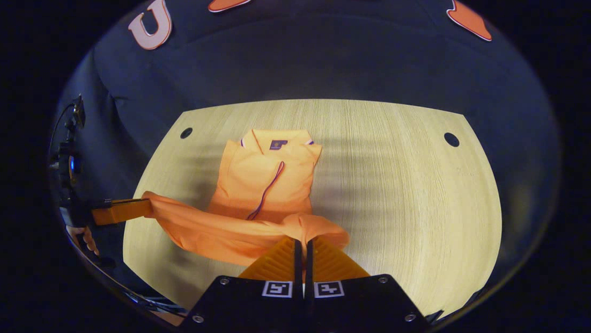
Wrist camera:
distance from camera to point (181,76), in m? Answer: ~0.414 meters
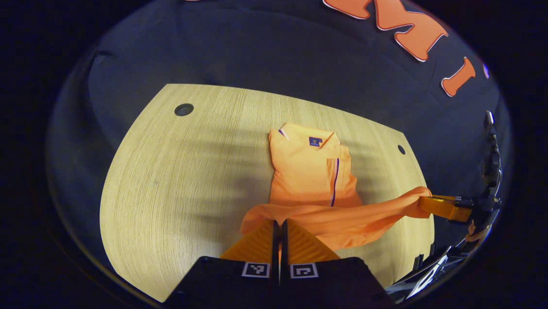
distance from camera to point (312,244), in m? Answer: ~0.095 meters
